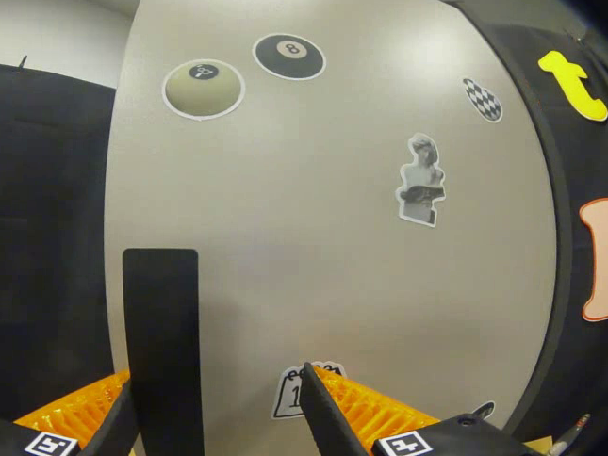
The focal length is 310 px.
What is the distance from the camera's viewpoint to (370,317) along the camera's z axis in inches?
6.52

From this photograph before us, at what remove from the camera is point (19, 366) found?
1.530 feet

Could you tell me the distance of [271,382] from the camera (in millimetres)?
144

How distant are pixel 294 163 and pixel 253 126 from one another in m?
0.032

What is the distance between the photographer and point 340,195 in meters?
0.169

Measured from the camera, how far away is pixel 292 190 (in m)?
0.160

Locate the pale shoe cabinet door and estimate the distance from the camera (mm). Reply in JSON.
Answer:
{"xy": [336, 275], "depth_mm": 162}

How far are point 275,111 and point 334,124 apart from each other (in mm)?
35

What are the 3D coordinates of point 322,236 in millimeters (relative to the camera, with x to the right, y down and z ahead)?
(10, 5, 162)

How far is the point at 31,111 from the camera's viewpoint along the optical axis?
64.1 cm

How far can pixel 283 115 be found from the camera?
0.544 ft

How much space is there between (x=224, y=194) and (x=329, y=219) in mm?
56

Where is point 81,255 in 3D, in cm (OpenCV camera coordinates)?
(-64.3, 8.6, 73.1)

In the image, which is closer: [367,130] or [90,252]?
[367,130]

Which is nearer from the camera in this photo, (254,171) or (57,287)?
(254,171)

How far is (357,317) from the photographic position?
16.3cm

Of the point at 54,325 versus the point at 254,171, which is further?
the point at 54,325

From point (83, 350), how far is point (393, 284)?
2.927 ft
